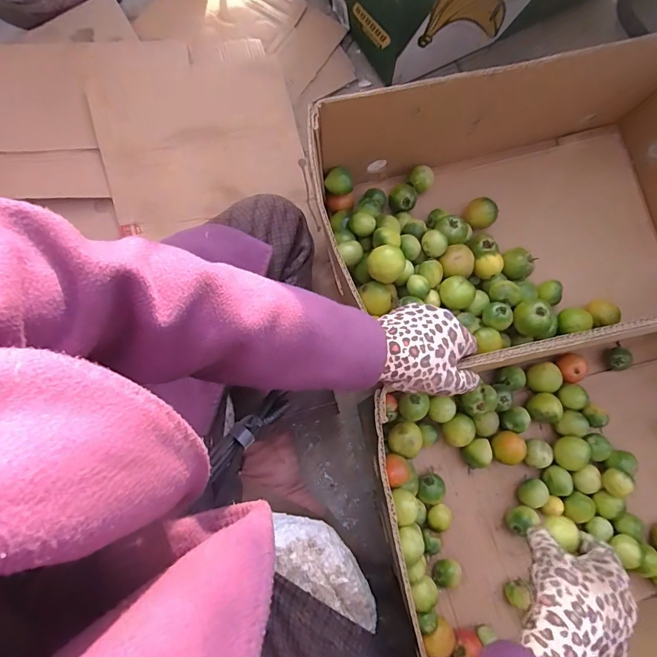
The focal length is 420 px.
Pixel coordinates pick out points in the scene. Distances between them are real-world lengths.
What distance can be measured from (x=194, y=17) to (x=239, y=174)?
30.7 centimetres

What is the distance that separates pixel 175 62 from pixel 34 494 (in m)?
0.745

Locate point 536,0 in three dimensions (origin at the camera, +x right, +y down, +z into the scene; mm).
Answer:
(356, -561, 718)

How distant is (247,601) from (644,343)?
2.293ft

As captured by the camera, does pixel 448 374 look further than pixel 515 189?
No

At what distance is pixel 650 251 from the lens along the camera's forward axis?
2.185 feet

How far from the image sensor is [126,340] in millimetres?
244

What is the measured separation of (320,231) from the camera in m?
0.641

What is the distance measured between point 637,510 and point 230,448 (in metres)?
0.578

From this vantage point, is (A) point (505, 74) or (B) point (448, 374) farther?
(A) point (505, 74)

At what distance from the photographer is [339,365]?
33.4 cm

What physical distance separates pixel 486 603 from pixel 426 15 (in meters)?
0.806

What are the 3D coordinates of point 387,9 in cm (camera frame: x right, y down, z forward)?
(8.7, -47.0, 61.7)

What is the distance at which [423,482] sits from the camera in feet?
1.787

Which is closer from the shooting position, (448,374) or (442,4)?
(448,374)

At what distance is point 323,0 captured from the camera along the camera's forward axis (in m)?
0.767

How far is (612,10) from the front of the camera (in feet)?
2.693

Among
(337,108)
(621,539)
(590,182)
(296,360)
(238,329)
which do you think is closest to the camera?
(238,329)

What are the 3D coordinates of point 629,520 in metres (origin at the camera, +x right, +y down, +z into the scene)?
(0.397, 0.253, 0.553)

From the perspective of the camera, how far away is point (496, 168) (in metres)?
0.685

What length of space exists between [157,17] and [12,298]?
0.786 meters

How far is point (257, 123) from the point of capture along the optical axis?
2.248 feet

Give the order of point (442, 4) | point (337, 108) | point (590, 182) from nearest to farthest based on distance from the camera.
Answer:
point (337, 108), point (442, 4), point (590, 182)
